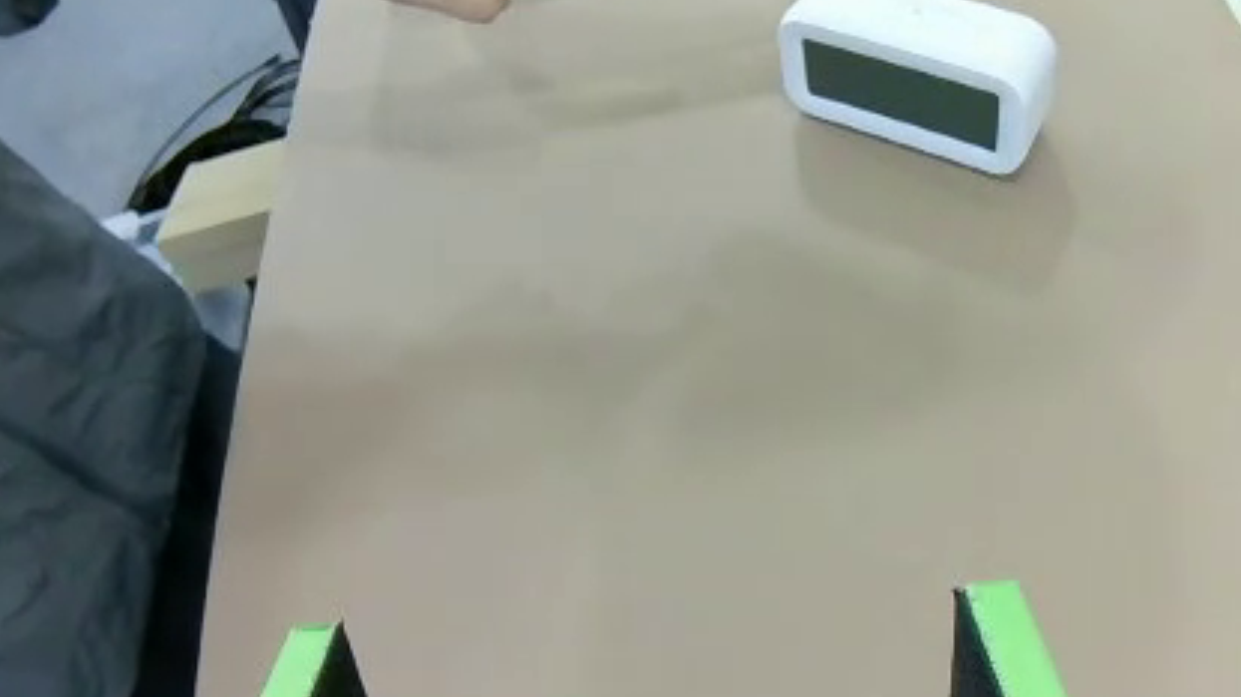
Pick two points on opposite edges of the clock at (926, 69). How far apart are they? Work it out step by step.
Physical size: about 14.0 cm
Opposite edges: (781, 23), (1046, 107)
Apparent size = sqrt((1046 - 781)^2 + (107 - 23)^2) = 278 px
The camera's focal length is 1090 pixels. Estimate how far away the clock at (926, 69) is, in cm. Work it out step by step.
Depth = focal length * physical size / apparent size = 1090 * 14.0 / 278 = 54.9 cm
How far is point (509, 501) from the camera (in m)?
0.502
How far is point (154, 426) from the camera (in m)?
0.643
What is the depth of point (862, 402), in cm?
48.9
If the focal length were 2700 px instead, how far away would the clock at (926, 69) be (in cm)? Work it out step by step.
Depth = focal length * physical size / apparent size = 2700 * 14.0 / 278 = 136.0 cm
